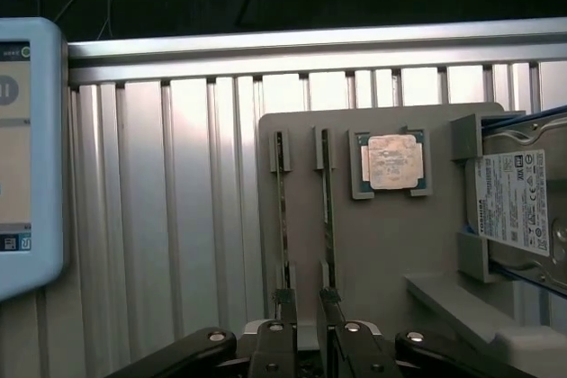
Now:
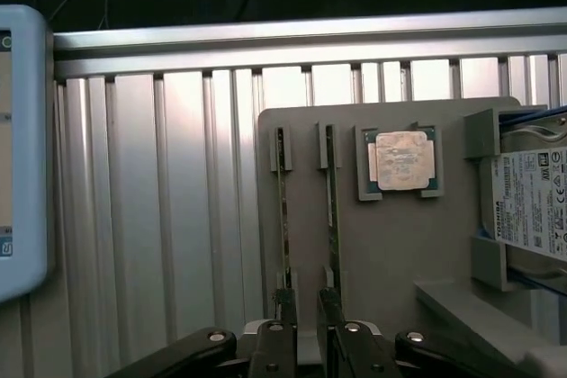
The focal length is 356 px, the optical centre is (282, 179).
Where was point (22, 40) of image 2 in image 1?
[40, 50]
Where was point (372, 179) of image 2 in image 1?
[364, 179]
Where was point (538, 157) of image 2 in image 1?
[514, 158]
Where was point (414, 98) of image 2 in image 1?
[404, 103]
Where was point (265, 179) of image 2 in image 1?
[265, 179]
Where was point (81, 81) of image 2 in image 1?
[93, 87]
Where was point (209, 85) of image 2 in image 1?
[213, 91]
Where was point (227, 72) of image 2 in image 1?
[229, 79]
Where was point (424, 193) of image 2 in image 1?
[413, 192]
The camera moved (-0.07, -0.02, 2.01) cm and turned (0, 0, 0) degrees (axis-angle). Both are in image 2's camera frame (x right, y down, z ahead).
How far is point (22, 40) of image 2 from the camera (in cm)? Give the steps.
Same point in image 1: (40, 50)
Lens distortion: small
Corrected for the turn = (40, 50) rotated by (0, 0, 0) degrees = (40, 50)
Parallax in x = 40 - 22 = 18 px
Pixels from centre = 40 - 282 = -242 px
Depth = (focal length * move right - pixels from centre * move ahead) / parallax = (356 * (-0.07) - (-242) * 2.01) / 18 = (-24.92 - (-486.42)) / 18 = 461.5 / 18 = 25.6 cm
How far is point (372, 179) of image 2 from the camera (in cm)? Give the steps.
Same point in image 1: (364, 179)
Lens distortion: small
Corrected for the turn = (364, 179) rotated by (0, 0, 0) degrees = (364, 179)
Parallax in x = 364 - 372 = -8 px, too small to triangulate
Estimated depth: about 26.5 cm
